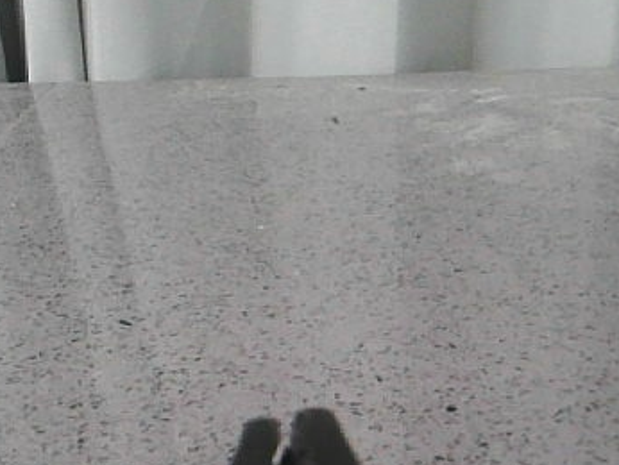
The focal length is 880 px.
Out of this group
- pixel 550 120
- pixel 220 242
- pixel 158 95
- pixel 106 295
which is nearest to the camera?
pixel 106 295

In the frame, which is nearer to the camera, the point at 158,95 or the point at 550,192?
the point at 550,192

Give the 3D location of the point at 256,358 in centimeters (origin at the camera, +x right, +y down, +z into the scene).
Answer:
(-1.8, 4.4, 30.4)

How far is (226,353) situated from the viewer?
0.306m

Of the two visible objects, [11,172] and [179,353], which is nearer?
[179,353]

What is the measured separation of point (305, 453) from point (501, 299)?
251 millimetres

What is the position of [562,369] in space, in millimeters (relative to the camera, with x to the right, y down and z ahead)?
(84, 45, 295)

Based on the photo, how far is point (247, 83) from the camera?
0.644 meters

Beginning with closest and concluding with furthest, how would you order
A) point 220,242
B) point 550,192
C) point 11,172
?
1. point 220,242
2. point 550,192
3. point 11,172

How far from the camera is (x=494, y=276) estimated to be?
356 millimetres

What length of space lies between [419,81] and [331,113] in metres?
0.095

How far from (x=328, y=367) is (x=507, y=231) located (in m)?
0.137

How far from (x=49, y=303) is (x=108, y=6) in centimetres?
34.6

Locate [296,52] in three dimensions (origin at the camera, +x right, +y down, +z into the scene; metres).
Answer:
(-0.010, -0.133, 0.654)

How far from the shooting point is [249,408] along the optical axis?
27.7 cm

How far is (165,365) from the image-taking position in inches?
11.81

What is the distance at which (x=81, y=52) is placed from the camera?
65.2 cm

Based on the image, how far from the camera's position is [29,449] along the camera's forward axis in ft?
0.852

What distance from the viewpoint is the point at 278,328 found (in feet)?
1.054

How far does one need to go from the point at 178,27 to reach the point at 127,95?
0.071 meters

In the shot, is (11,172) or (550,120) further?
(550,120)

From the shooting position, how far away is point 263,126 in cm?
54.9

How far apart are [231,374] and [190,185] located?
18.3 centimetres
